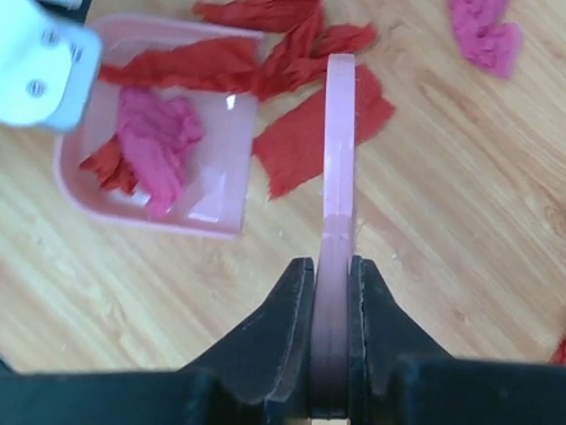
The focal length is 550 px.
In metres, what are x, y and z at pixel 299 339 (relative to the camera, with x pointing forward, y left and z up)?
(0.089, -0.003, -0.020)

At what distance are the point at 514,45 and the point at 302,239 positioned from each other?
0.20m

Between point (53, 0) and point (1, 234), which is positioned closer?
point (53, 0)

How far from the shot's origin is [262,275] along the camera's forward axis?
39.8 cm

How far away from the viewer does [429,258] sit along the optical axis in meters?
0.39

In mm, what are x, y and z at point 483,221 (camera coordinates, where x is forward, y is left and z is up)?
(380, -142, -6)

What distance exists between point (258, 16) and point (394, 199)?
0.520 ft

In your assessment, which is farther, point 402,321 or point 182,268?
point 182,268

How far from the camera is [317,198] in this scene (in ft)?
1.28

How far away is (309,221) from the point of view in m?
0.39

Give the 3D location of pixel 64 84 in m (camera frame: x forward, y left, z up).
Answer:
(0.207, 0.079, 0.047)

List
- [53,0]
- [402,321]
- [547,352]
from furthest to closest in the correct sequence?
[547,352], [53,0], [402,321]

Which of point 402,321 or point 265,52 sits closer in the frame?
point 402,321

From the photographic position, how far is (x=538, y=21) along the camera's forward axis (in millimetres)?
370

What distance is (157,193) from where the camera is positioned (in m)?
0.38

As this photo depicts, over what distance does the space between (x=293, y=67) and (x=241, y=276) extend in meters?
0.15

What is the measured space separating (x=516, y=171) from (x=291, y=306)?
321 millimetres

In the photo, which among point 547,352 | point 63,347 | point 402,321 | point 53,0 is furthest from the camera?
point 63,347

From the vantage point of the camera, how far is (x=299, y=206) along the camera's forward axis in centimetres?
39.3

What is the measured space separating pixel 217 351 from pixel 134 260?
1.113 feet

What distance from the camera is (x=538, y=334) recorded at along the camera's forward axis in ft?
1.25

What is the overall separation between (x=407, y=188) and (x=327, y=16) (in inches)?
5.27

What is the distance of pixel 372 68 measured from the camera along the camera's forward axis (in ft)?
1.26
